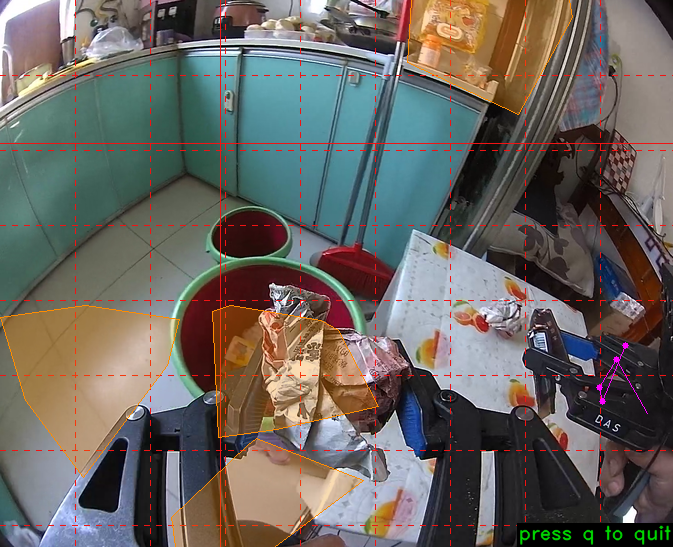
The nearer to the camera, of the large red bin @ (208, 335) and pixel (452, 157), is the large red bin @ (208, 335).
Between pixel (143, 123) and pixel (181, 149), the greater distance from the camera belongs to pixel (181, 149).
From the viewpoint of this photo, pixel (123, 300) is 777 millimeters away.
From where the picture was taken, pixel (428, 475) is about 259 millimeters away.
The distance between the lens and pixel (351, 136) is 814 millimeters.
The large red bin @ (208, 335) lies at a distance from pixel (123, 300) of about 698 millimeters.
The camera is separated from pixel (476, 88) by 524 millimeters.
